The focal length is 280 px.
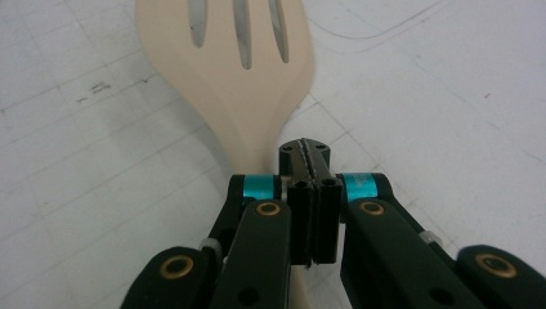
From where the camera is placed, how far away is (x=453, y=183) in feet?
0.376

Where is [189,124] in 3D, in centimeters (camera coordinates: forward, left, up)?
(12.3, 3.6, 1.3)

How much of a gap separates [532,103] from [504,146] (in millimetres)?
33

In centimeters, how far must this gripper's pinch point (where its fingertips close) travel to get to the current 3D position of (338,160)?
2.0

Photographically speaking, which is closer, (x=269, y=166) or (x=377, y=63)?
(x=269, y=166)

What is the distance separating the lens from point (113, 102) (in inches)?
4.99

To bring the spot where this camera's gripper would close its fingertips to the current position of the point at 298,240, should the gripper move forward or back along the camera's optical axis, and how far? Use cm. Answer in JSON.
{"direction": "back", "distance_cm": 3.7}

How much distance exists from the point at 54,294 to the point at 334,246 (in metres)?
0.093

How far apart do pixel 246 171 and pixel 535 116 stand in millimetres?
139

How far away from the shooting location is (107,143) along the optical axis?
11.7 centimetres

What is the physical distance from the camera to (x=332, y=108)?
0.129 metres

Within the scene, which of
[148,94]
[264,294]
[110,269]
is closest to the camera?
[264,294]

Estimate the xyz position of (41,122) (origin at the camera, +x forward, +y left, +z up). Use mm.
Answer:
(121, 100, 14)

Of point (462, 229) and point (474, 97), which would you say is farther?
point (474, 97)

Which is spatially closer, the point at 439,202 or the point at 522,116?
the point at 439,202

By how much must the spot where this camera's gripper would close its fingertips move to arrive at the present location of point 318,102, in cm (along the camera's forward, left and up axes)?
(1.8, -1.3, 3.1)

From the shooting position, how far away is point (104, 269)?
96 mm

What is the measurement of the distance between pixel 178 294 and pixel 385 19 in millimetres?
169

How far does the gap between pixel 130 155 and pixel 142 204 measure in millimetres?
22

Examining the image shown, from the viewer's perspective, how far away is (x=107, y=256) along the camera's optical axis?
0.098 metres

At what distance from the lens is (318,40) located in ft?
0.489

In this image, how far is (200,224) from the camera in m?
0.104

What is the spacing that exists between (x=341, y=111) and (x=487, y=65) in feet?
0.284

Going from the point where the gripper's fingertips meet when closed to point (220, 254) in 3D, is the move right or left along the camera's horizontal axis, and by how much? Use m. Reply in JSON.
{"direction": "left", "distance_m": 0.021}

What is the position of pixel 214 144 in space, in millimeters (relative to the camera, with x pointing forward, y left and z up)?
(119, 25, 4)

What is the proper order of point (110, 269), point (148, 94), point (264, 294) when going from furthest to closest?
point (148, 94) > point (110, 269) > point (264, 294)

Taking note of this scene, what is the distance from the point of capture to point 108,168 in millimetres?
112
